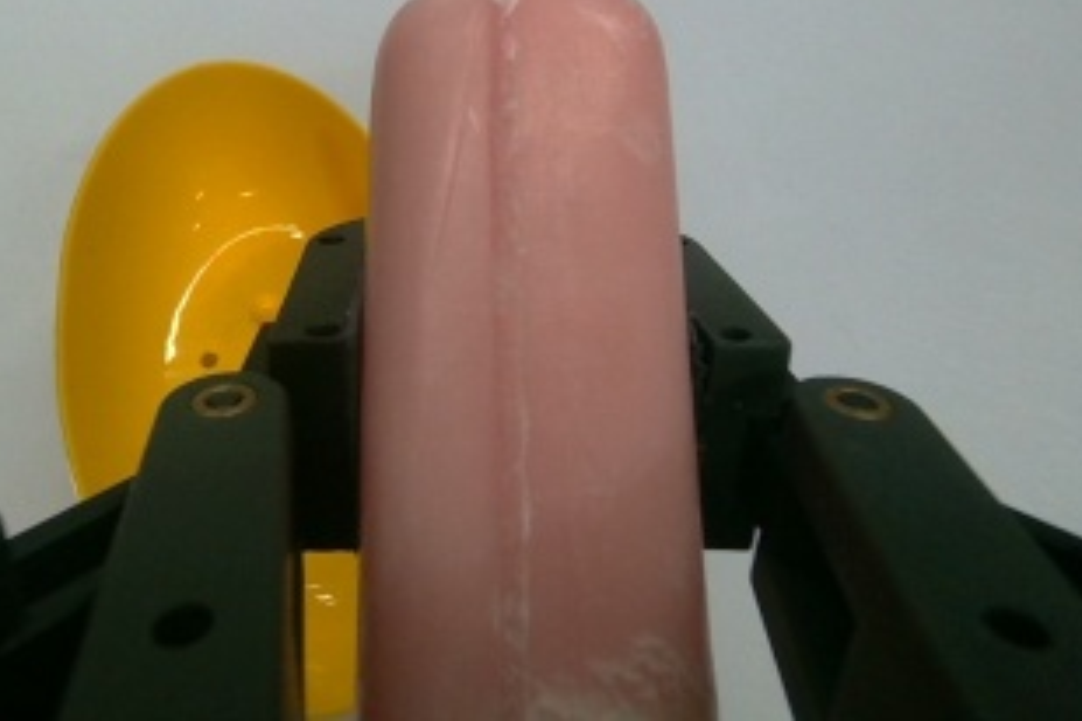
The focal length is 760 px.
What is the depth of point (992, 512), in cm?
6.0
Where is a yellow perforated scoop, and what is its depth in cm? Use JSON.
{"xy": [229, 162], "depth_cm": 17.0}
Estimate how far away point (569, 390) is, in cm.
7.2
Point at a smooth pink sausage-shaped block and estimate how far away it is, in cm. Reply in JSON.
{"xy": [533, 593], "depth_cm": 6.7}
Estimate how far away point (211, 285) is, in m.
0.17
